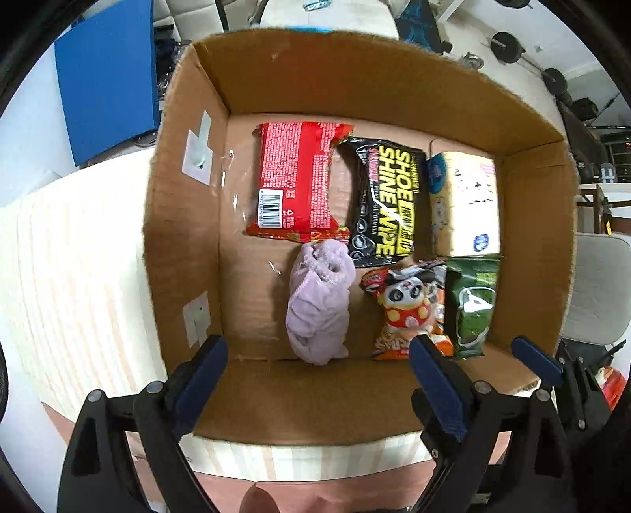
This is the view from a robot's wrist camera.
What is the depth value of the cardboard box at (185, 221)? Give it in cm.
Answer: 14 centimetres.
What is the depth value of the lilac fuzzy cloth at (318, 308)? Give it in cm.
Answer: 17 centimetres.
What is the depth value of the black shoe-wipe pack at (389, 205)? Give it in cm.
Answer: 19 centimetres.
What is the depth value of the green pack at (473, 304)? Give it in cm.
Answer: 19 centimetres.
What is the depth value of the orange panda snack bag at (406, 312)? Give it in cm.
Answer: 19 centimetres.
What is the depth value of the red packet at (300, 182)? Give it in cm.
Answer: 17 centimetres.
